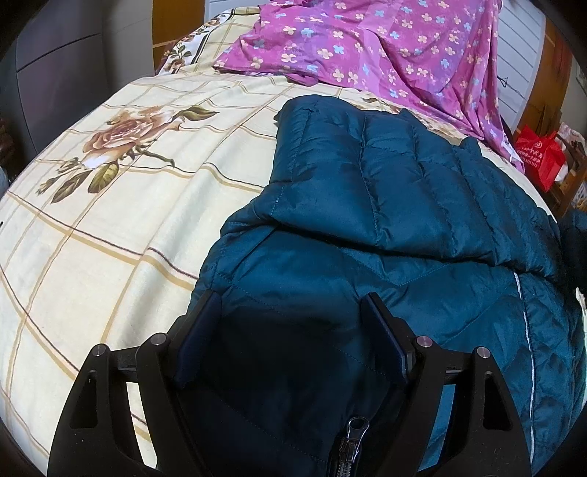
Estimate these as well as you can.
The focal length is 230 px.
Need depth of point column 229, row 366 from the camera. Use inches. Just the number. 3.4
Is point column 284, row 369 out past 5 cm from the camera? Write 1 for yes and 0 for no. 1
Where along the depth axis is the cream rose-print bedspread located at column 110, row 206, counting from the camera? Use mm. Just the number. 156
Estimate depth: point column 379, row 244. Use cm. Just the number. 12.3
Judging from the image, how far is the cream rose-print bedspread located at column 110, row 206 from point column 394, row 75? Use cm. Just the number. 94.4
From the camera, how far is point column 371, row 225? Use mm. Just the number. 125
